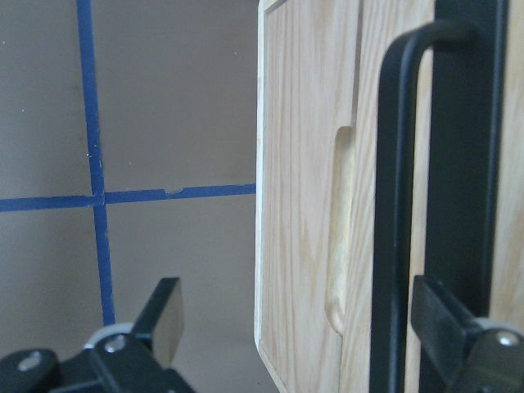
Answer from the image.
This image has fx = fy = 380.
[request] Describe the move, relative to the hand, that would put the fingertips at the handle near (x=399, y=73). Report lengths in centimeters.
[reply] right 3.2; up 8.4; back 1.4
